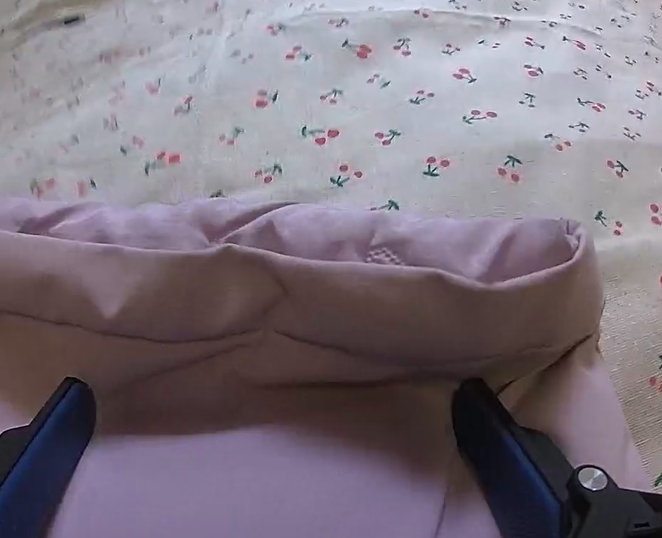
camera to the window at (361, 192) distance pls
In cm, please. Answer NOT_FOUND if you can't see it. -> NOT_FOUND
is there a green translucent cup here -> no
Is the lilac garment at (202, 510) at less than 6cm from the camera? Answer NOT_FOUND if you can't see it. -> no
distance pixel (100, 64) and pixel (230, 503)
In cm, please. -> 33.9
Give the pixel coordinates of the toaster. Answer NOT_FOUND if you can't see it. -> NOT_FOUND
